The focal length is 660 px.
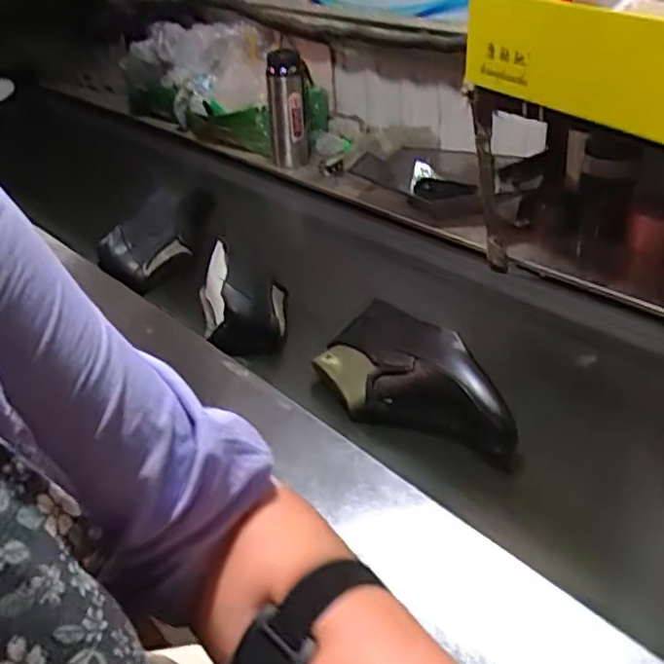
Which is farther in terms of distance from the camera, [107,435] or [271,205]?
[271,205]

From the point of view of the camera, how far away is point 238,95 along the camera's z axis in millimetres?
1393

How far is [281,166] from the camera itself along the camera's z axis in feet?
4.55

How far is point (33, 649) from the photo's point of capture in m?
0.22

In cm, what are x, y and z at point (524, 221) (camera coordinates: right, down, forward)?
(32.1, -18.5, 110.5)

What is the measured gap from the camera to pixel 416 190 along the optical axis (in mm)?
1207

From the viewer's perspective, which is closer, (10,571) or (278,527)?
(10,571)

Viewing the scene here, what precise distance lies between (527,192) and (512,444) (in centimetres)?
51.5

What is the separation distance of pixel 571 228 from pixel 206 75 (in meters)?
0.90

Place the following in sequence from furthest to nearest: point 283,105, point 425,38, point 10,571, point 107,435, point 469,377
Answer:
point 283,105 → point 425,38 → point 469,377 → point 107,435 → point 10,571

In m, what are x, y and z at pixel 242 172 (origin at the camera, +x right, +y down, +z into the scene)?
(-0.193, -0.345, 1.435)

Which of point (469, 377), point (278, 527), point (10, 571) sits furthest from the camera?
point (469, 377)

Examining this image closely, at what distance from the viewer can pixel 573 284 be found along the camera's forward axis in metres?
0.97

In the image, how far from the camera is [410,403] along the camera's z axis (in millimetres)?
742

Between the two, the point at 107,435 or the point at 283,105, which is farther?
the point at 283,105

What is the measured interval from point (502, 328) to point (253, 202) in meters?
0.64

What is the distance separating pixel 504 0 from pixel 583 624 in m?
0.68

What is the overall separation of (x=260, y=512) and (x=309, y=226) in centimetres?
99.1

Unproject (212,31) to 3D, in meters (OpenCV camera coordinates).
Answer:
(-0.270, -0.680, 1.498)

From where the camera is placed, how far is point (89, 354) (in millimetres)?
261

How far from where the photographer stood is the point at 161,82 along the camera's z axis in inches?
62.37

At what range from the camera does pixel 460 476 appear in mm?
708
